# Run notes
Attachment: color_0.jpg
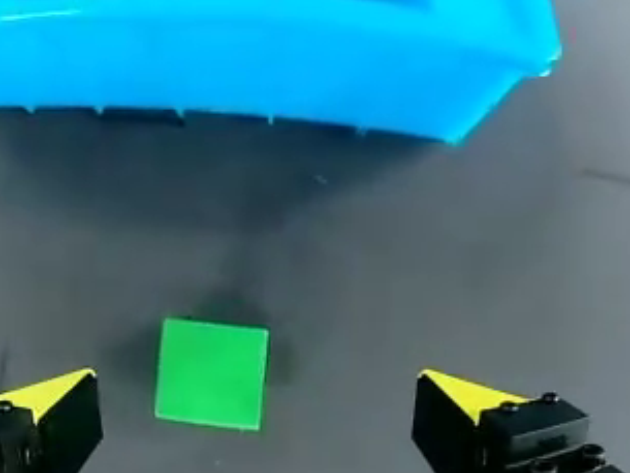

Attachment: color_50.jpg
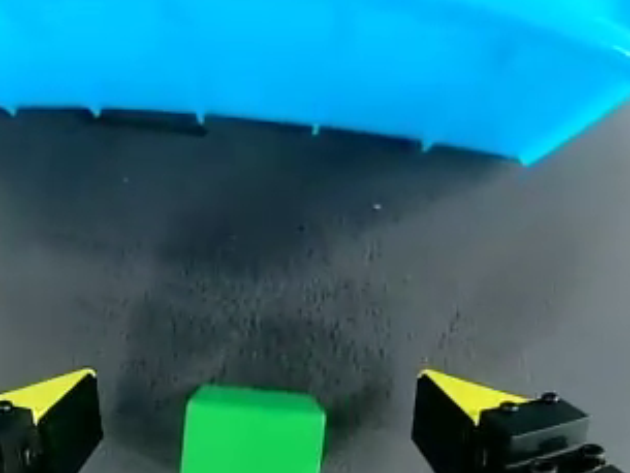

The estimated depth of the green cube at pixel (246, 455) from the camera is 8.4 cm.
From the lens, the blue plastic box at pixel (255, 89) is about 10.8 cm away.
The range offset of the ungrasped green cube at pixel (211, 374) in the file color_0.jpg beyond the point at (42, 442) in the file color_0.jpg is 4.9 cm.
